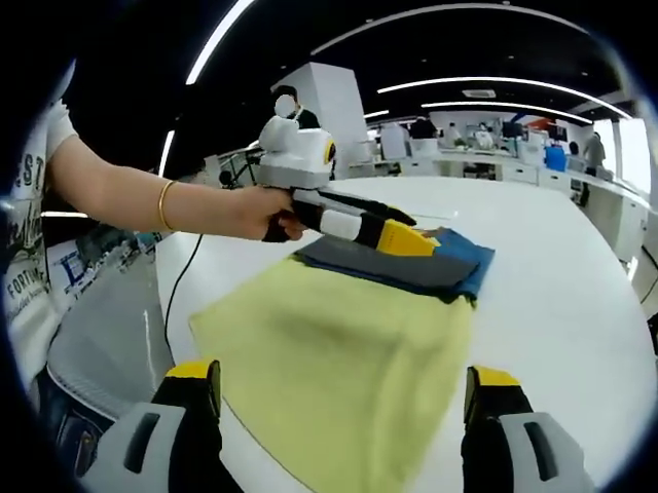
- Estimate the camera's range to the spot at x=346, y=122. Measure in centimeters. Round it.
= 269
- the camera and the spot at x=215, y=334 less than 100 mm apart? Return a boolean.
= false
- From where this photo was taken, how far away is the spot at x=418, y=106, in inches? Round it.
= 183
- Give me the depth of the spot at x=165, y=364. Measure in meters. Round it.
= 0.21
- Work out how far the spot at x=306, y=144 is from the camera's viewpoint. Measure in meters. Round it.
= 0.18
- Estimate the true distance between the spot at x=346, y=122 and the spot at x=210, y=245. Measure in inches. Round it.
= 114
